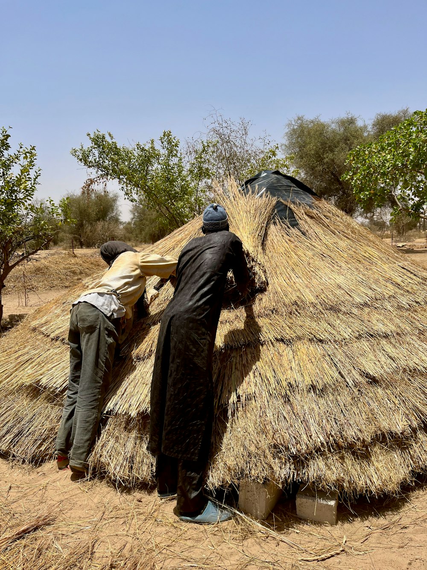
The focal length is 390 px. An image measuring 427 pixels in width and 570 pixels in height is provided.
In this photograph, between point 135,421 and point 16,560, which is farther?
point 135,421

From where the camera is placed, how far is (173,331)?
2590 mm

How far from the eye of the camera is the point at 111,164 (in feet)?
33.0

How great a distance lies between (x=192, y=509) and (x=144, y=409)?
721mm

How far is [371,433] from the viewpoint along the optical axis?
2568 millimetres

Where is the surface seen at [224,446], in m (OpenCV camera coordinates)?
(0.07, 1.07, 2.59)

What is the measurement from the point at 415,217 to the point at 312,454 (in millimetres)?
8127

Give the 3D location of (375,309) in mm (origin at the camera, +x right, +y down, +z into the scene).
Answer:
(1415, 216, 3410)

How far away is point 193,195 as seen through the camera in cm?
963

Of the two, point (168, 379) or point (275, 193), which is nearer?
point (168, 379)

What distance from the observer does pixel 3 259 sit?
23.0ft

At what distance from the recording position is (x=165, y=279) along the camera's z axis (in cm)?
371

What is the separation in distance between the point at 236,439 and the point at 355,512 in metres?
0.94

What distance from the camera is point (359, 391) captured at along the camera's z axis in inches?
109

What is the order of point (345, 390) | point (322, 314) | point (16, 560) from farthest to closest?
1. point (322, 314)
2. point (345, 390)
3. point (16, 560)

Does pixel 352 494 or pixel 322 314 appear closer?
pixel 352 494

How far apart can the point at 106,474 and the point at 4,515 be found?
0.69m

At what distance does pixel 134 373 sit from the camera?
10.2 ft

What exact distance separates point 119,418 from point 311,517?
1.49 m

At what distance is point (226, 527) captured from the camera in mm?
2479

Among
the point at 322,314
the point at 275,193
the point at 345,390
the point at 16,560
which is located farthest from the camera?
the point at 275,193

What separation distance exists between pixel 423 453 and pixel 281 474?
1.04m

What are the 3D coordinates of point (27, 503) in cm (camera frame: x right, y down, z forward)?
(-132, 155, 278)
